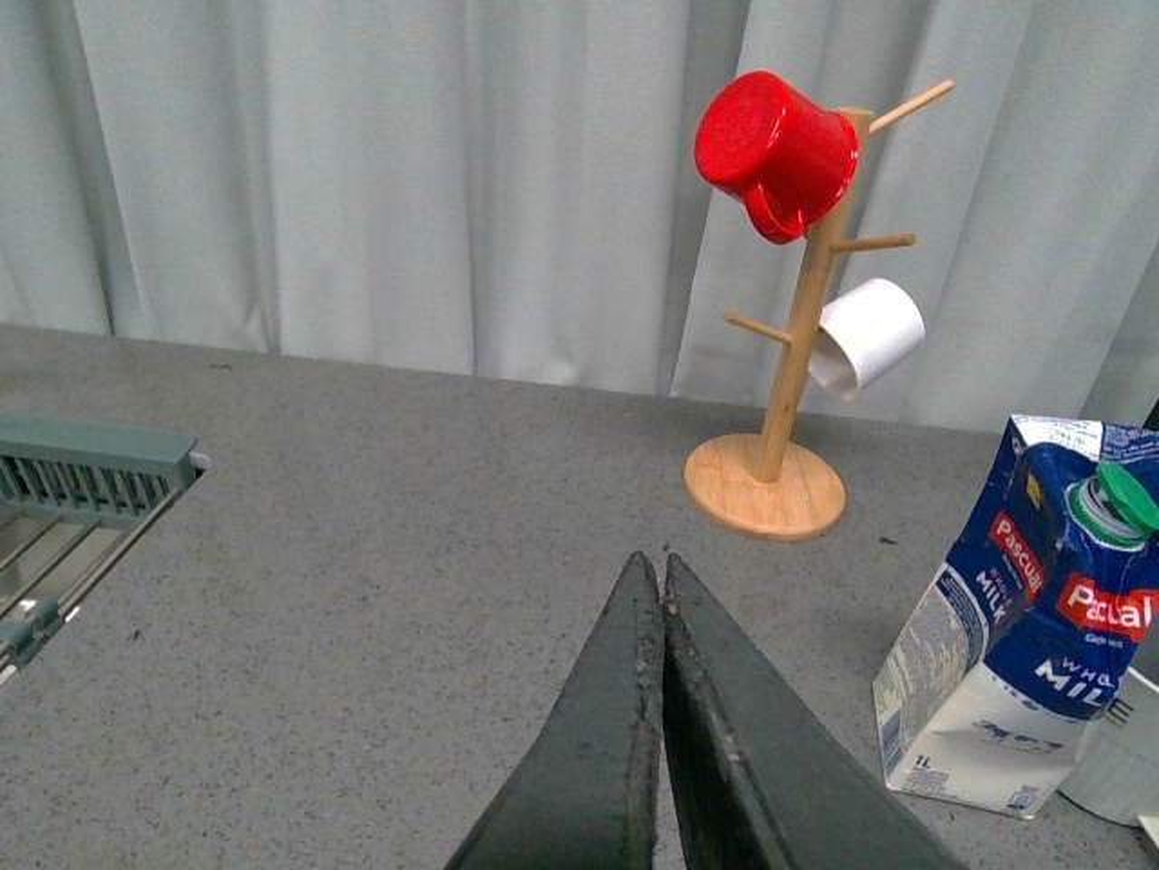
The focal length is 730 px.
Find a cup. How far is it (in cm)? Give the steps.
Location: (871, 327)
Opposite edges: (831, 303), (888, 369)
Apparent size = √((888 − 831)² + (369 − 303)²) = 87 px
True size ≈ 6.2 cm
Depth = focal length × true size / apparent size = 730 × 6.2 / 87 = 52.0 cm
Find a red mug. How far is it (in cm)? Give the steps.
Location: (779, 153)
Opposite edges: (721, 94), (832, 206)
Apparent size = √((832 − 721)² + (206 − 94)²) = 158 px
True size ≈ 9.2 cm
Depth = focal length × true size / apparent size = 730 × 9.2 / 158 = 42.5 cm
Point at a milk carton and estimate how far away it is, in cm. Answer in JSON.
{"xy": [1011, 653], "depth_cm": 30.5}
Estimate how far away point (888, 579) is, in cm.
52.0
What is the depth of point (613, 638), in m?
0.079
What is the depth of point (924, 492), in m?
0.613
